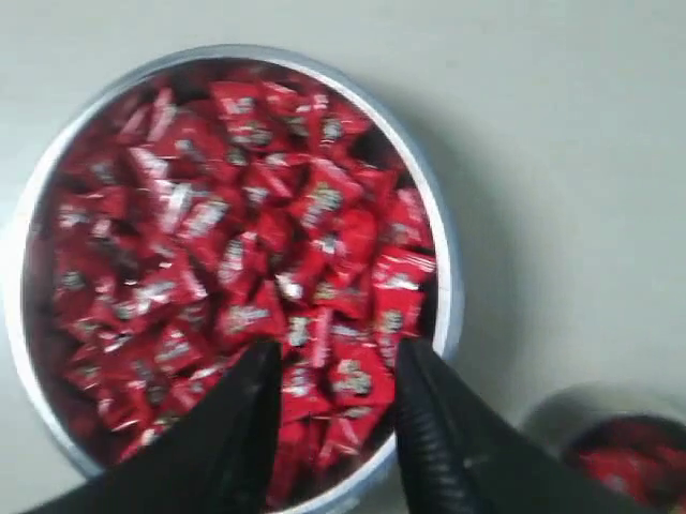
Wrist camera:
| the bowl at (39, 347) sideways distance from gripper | left by 15.3cm |
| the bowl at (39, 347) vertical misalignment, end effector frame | down by 7.8cm |
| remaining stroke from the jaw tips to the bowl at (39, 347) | 13.7cm |
